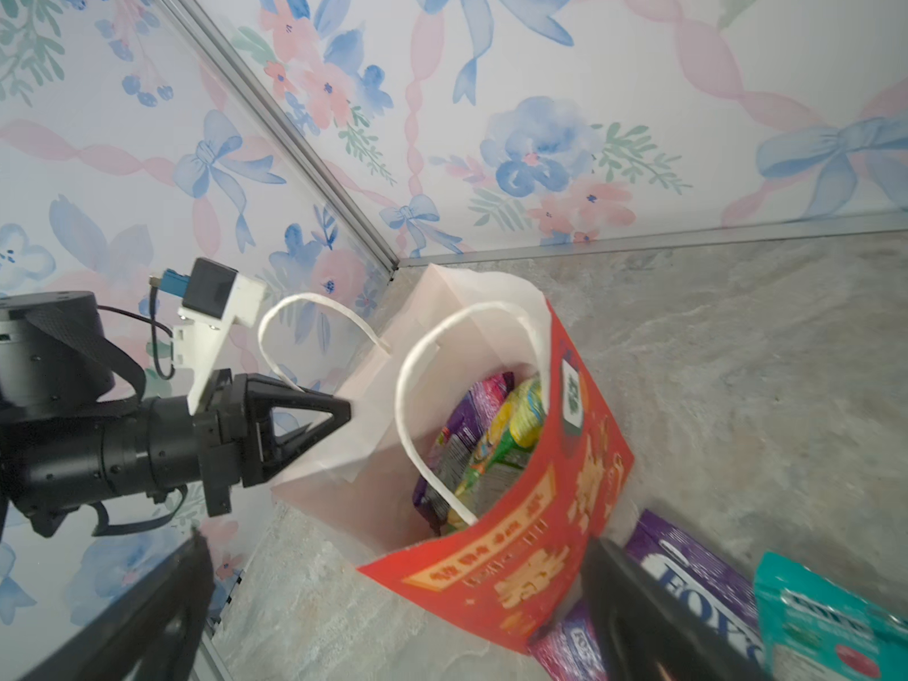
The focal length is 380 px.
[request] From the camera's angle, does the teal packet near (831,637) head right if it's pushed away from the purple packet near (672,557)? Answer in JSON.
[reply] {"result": "yes"}
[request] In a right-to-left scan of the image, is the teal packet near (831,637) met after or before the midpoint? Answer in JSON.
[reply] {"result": "before"}
